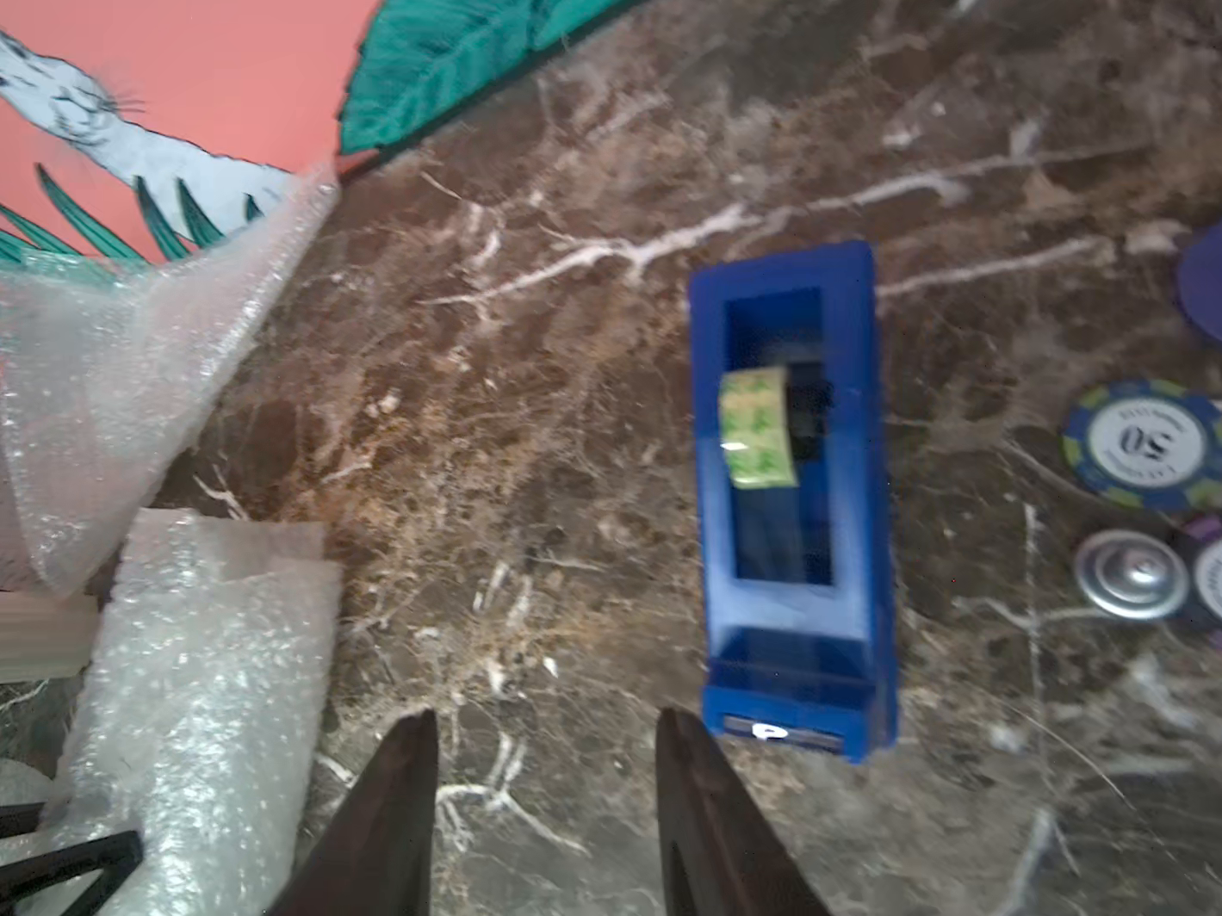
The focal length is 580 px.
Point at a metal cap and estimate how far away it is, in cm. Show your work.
Position in the image: (1128, 577)
Opposite edges: (1120, 616), (1141, 532)
Apparent span = sqrt((1141 - 1120)^2 + (616 - 532)^2) = 87 px
True span ≈ 2.5 cm
Depth = focal length * true span / apparent span = 580 * 2.5 / 87 = 16.7 cm
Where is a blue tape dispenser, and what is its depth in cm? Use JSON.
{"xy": [797, 495], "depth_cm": 18.3}
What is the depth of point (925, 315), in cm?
22.9
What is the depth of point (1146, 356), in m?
0.194
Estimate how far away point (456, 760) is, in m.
0.281
